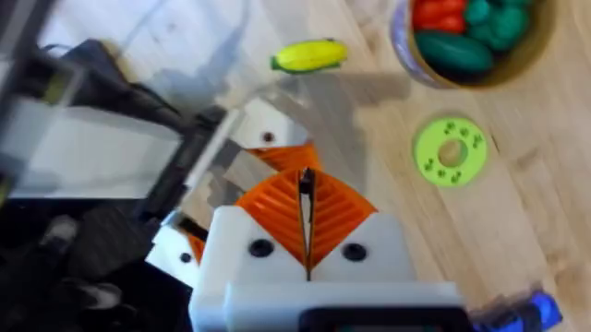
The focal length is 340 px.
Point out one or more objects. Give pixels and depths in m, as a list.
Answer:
- vegetable (309, 55): 0.389 m

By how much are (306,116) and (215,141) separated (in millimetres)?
207

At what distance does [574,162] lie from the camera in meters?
0.442

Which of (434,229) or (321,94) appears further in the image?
(434,229)

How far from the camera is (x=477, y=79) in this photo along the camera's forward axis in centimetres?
36.2

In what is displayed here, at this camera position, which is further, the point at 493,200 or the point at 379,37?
the point at 493,200

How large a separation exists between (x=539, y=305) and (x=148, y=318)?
4.948ft

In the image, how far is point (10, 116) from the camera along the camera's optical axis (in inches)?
5.72

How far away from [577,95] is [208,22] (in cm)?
46.8

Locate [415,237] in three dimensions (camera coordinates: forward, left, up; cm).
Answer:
(47.0, -16.0, -10.7)

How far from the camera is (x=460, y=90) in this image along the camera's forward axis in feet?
1.394

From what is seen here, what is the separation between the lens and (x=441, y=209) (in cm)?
46.0

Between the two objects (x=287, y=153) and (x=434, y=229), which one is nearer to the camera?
(x=287, y=153)

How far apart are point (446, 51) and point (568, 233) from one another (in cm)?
32.8

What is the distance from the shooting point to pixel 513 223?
46.3 centimetres

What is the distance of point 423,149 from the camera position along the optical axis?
42.3cm

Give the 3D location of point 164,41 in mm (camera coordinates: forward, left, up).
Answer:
(419, 168, 150)

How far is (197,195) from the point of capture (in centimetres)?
46.4
